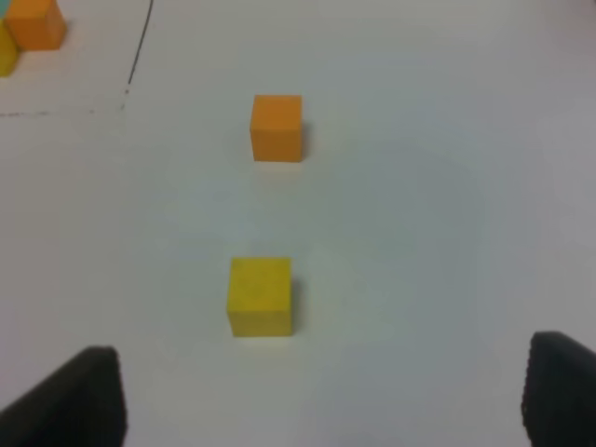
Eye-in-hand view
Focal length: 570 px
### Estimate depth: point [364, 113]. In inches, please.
20.0 inches.

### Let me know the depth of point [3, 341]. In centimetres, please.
36.5 centimetres.

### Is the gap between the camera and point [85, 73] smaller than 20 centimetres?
No.

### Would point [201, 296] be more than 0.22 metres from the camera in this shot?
Yes.

